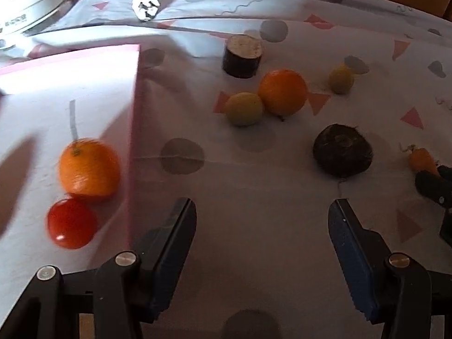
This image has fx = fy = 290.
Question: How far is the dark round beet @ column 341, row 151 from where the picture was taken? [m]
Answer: approximately 0.192 metres

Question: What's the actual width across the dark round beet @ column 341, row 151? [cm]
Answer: approximately 4.1 centimetres

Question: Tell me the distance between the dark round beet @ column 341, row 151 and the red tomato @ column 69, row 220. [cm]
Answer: approximately 17.6 centimetres

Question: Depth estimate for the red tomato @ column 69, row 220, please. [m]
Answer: approximately 0.120 metres

